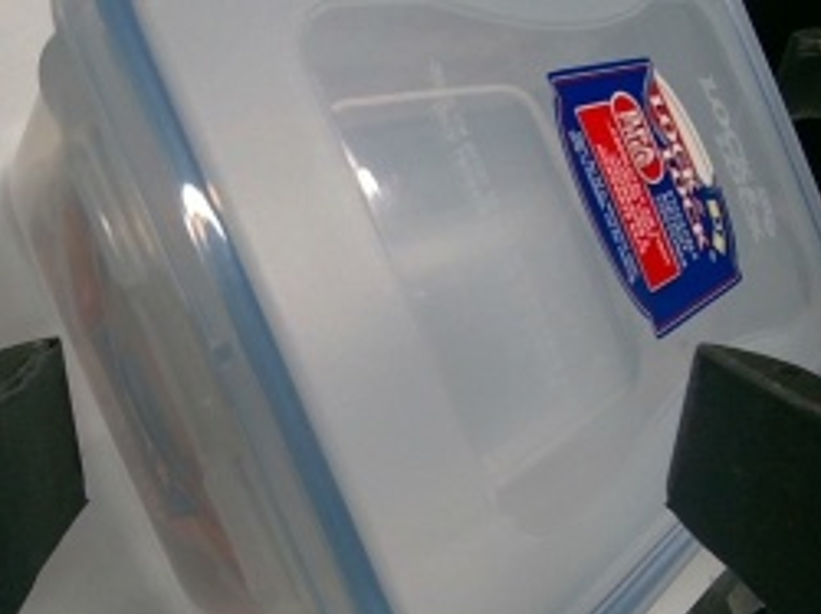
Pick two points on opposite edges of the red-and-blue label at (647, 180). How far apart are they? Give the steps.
True size ≈ 5.0 cm
Edges: (599, 68), (701, 306)
Size in the image = √((701 - 599)² + (306 - 68)²) = 259 px
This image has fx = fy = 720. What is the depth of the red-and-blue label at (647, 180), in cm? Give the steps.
Distance from the camera = focal length × true size / size in the image = 720 × 5.0 / 259 = 13.9 cm
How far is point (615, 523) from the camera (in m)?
0.113
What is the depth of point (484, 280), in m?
0.105
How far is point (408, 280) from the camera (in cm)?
9.6
